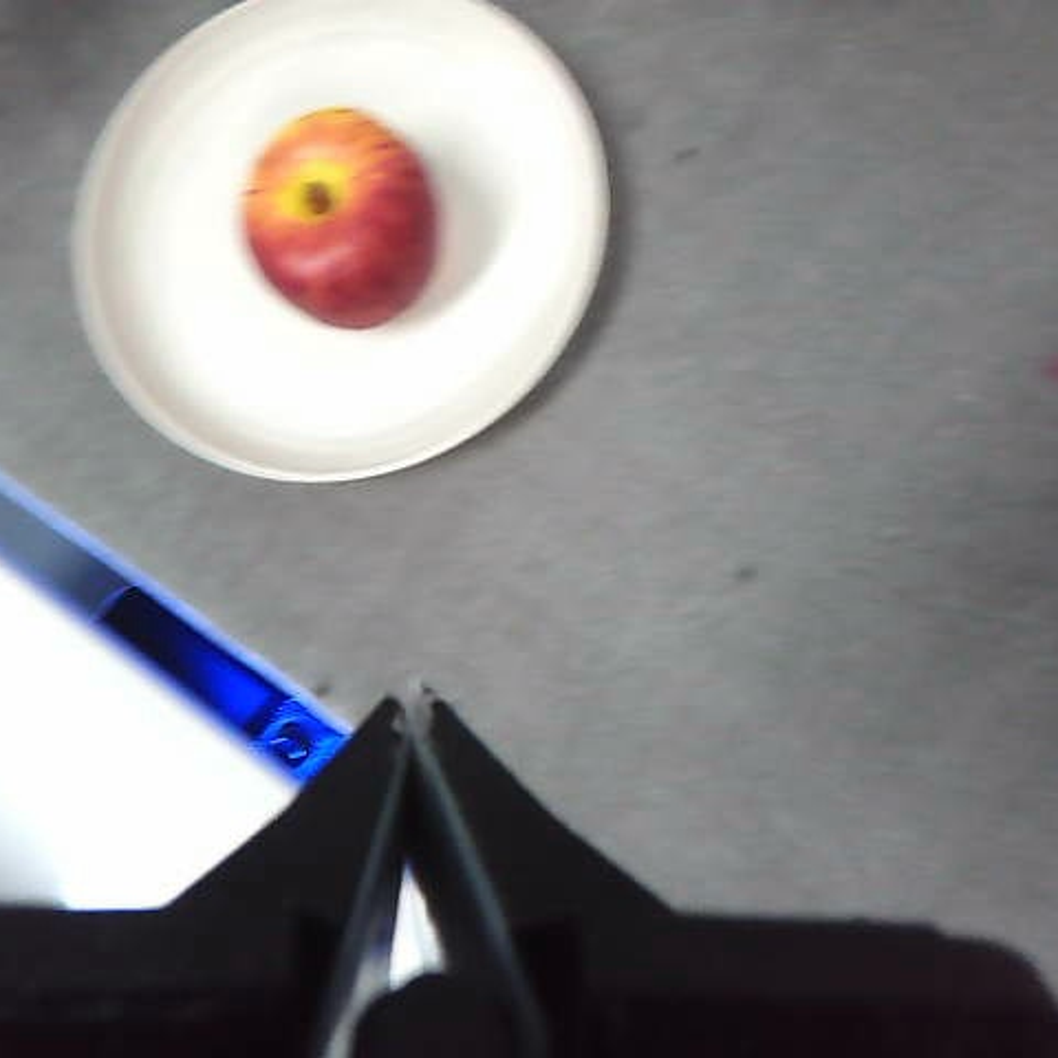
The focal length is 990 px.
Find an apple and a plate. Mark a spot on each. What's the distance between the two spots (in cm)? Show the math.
Apple: pixel (340, 203), depth ≈ 33.3 cm
Plate: pixel (270, 391), depth ≈ 39.0 cm
Gap across the image ≈ 6.4 cm
Depth gap = 39.0 − 33.3 = 5.7 cm
Straight-line distance = √(gap across the image² + depth gap²) = √(6.4² + 5.7²) = 8.6 cm
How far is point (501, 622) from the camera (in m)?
0.373
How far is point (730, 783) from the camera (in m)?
0.356
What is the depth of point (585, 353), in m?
0.383
